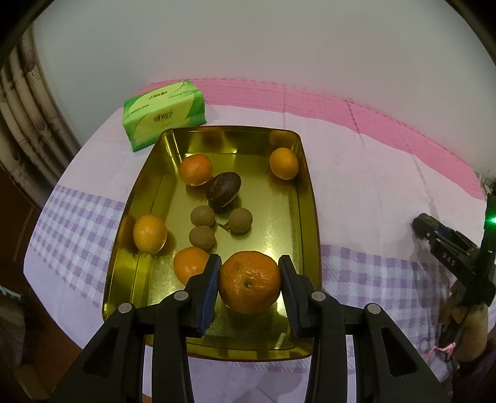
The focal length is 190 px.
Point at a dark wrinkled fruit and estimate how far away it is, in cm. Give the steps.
Position in the image: (223, 188)
Edges: (207, 199), (240, 177)
Size in pixels = √((240 − 207)² + (199 − 177)²) = 40 px
Actual size ≈ 4.1 cm
Depth = focal length × actual size / size in pixels = 190 × 4.1 / 40 = 19.5 cm
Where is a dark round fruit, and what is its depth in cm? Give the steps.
Position in the image: (202, 214)
Edges: (202, 205), (202, 225)
Size in pixels = 225 − 205 = 20 px
Actual size ≈ 2.0 cm
Depth = focal length × actual size / size in pixels = 190 × 2.0 / 20 = 19.0 cm
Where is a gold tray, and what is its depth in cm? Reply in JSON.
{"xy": [285, 227], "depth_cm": 20.2}
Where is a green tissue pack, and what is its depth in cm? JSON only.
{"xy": [174, 105], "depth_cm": 23.6}
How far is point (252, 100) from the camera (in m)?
0.34
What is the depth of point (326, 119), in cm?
31.5
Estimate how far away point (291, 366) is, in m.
0.13
